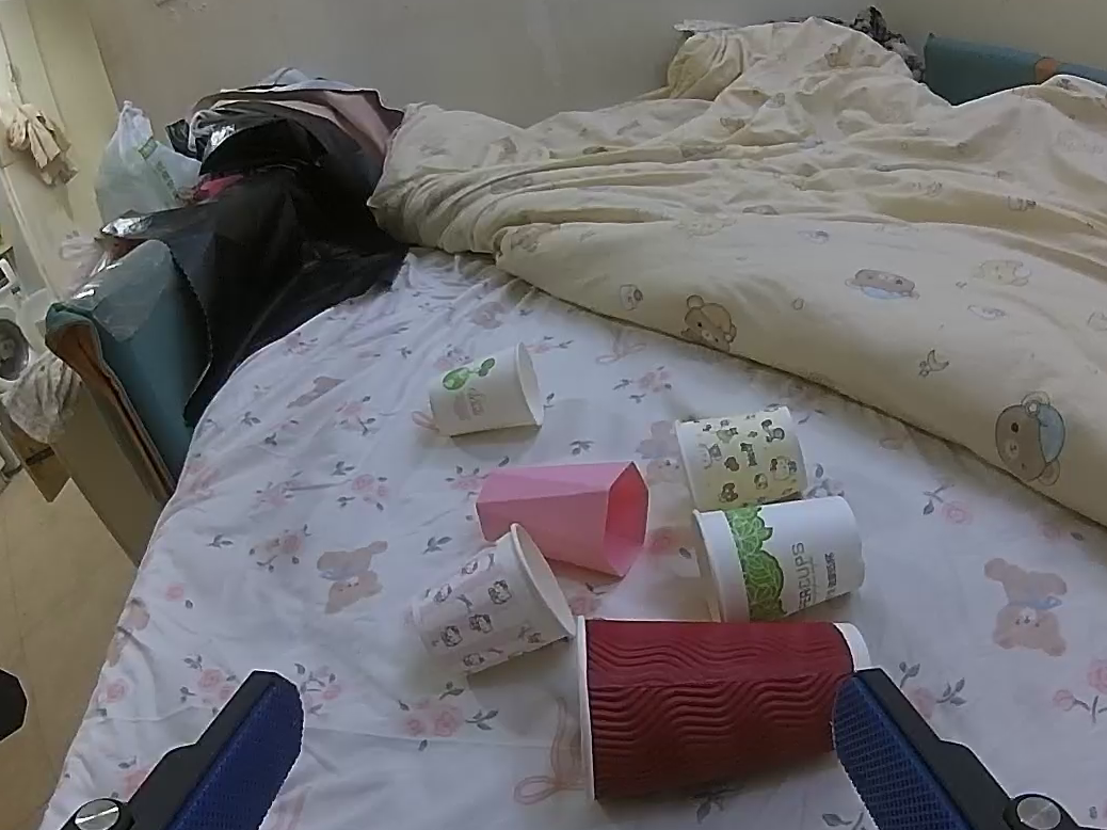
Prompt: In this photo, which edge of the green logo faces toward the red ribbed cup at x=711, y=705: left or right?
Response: right

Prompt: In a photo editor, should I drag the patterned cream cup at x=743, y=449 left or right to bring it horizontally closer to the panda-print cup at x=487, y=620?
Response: left

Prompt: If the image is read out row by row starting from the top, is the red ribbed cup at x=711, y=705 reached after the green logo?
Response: yes

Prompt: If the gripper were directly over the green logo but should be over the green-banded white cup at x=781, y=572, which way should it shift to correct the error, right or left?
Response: right

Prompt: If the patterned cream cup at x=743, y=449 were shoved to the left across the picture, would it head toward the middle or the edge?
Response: the middle

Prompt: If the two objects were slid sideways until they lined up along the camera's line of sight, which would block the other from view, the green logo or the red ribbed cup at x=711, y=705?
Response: the red ribbed cup

